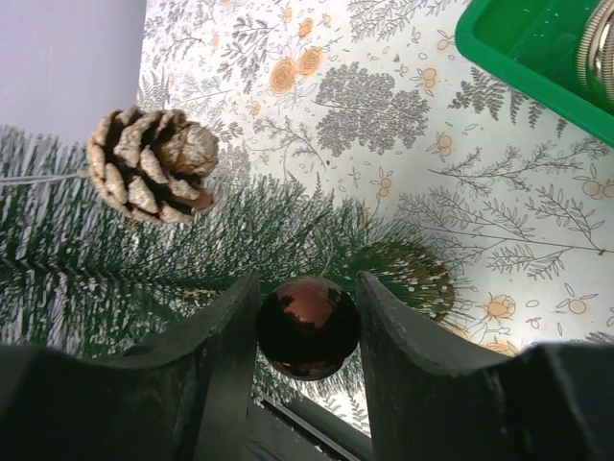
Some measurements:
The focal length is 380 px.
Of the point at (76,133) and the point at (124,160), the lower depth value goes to the point at (124,160).
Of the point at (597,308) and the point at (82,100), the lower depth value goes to the point at (597,308).
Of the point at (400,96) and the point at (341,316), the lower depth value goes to the point at (341,316).
